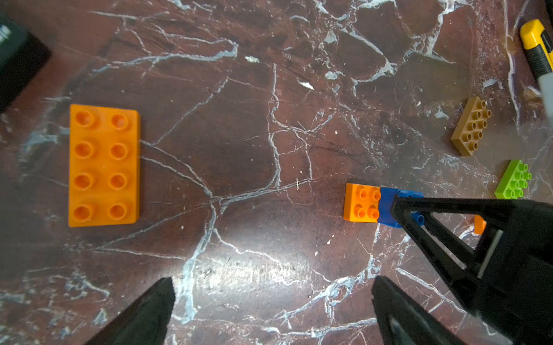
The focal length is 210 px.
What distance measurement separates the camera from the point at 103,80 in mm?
123

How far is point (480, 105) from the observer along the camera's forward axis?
255 millimetres

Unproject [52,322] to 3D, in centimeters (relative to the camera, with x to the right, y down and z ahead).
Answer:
(-12.8, 8.0, 11.6)

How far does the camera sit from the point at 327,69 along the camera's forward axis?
184 mm

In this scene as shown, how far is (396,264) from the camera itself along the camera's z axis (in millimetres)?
222

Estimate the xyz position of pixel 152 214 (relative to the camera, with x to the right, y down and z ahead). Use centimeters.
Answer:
(-8.2, 2.6, 13.4)

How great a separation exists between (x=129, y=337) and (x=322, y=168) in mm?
156

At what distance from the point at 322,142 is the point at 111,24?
0.543ft

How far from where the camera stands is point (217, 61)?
0.483 ft

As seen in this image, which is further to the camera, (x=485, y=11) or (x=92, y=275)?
(x=485, y=11)

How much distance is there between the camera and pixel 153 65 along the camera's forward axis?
132mm

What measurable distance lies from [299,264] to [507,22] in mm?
432

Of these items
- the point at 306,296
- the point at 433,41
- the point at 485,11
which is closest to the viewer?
the point at 306,296

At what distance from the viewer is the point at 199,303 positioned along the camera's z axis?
0.480 ft

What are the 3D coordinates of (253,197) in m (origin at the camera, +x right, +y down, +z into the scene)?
(-0.018, 0.018, 0.160)

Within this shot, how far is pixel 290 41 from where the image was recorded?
0.556ft

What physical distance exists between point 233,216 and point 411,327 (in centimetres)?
11.6

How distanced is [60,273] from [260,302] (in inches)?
5.09

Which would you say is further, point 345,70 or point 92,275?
point 345,70

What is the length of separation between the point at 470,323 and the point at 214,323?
33.3cm

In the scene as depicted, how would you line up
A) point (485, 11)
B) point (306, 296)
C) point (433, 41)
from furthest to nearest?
point (485, 11) → point (433, 41) → point (306, 296)

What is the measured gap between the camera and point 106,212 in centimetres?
11.6

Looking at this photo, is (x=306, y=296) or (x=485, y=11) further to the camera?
(x=485, y=11)
